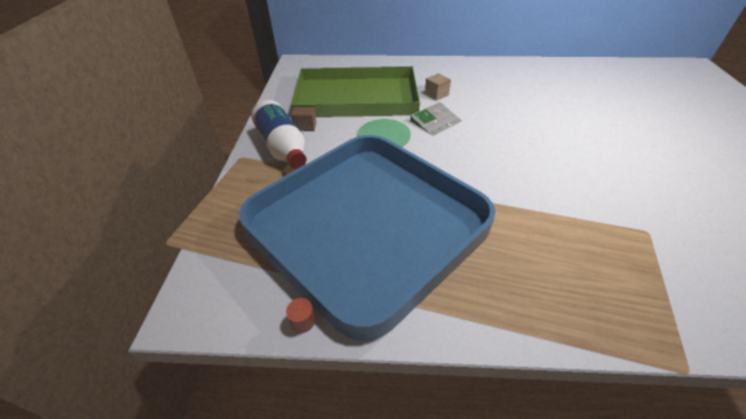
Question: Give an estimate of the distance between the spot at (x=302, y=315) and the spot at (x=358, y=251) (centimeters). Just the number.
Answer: 12.3

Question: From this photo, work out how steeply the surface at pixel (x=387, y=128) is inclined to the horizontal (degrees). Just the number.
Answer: 0

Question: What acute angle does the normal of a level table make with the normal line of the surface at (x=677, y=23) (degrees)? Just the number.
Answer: 90

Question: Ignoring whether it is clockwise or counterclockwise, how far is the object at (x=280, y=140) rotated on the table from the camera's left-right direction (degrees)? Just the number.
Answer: 61

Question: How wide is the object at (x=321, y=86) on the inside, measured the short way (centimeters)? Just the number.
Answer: 15.4

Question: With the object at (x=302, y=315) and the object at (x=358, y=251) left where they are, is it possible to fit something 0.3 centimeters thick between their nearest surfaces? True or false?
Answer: True

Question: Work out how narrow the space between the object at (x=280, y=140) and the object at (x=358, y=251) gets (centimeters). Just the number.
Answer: 1.5

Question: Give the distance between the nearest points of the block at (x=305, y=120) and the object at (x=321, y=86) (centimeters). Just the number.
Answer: 2.0

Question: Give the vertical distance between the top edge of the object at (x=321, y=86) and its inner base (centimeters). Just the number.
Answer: 2.7

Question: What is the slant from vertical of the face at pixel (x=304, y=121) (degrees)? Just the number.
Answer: 1

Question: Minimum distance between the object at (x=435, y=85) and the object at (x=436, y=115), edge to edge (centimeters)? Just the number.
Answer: 2.6

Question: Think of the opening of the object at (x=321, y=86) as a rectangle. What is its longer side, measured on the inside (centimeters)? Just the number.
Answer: 24.6

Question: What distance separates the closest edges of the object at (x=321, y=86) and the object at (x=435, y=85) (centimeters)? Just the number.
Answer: 1.9

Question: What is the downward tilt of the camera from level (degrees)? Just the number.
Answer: 46

